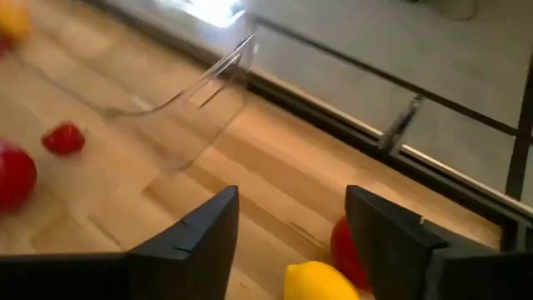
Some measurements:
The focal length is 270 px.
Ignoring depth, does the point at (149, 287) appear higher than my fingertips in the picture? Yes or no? No
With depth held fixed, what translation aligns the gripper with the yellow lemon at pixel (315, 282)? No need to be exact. Right: 2 centimetres, down: 11 centimetres
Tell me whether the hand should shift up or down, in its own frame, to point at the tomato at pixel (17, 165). Down
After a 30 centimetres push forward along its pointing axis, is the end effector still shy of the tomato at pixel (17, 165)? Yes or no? No
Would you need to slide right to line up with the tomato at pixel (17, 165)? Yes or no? No
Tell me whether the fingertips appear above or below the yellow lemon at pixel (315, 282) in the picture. Above
